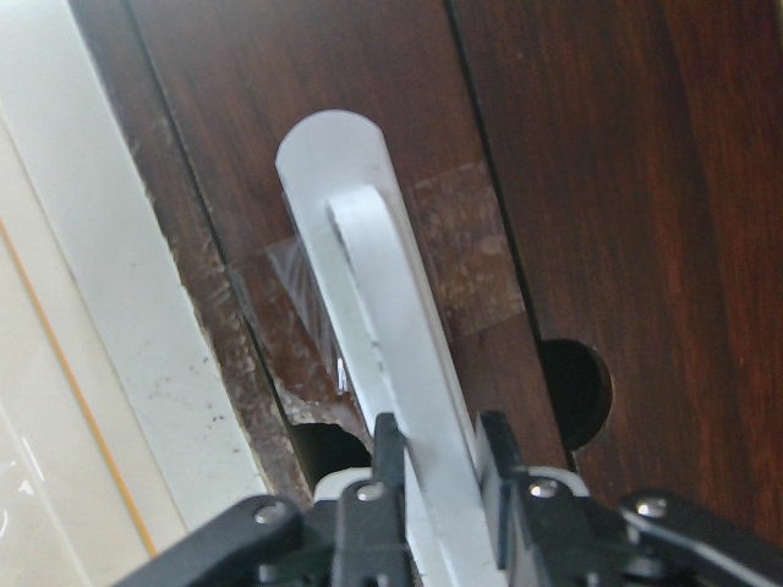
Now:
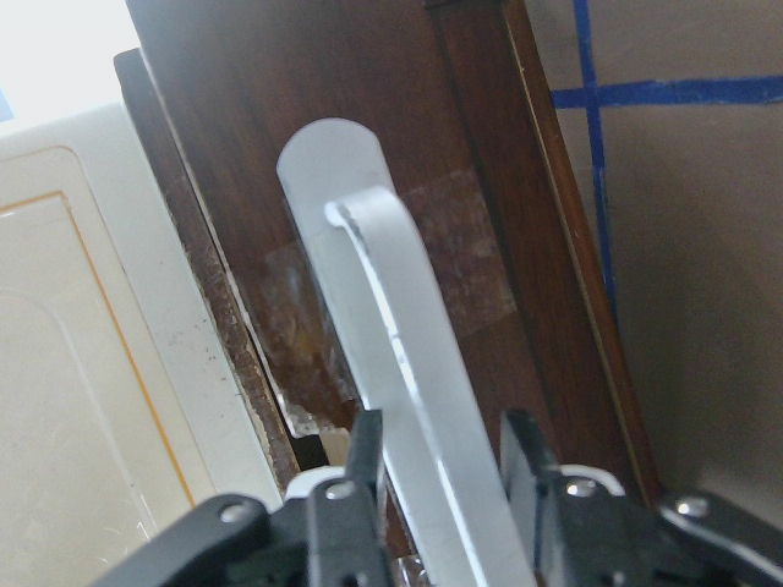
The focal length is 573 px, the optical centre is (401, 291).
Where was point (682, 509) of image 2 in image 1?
on the gripper
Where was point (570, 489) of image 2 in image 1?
on the gripper
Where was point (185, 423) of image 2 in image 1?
[176, 516]
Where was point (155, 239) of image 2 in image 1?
[122, 225]
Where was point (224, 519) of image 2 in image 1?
on the gripper
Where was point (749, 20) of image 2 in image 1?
out of view
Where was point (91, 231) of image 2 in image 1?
[16, 211]
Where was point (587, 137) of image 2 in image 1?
out of view
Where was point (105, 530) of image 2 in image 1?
out of view
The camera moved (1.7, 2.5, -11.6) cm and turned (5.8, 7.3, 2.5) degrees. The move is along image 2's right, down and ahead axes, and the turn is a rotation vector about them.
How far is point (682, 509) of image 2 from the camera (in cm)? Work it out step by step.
Same point in image 1: it moves with the camera, so can't triangulate
Estimated depth ≈ 10.1 cm
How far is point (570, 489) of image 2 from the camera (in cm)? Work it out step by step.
Same point in image 1: it moves with the camera, so can't triangulate
Estimated depth ≈ 10.8 cm
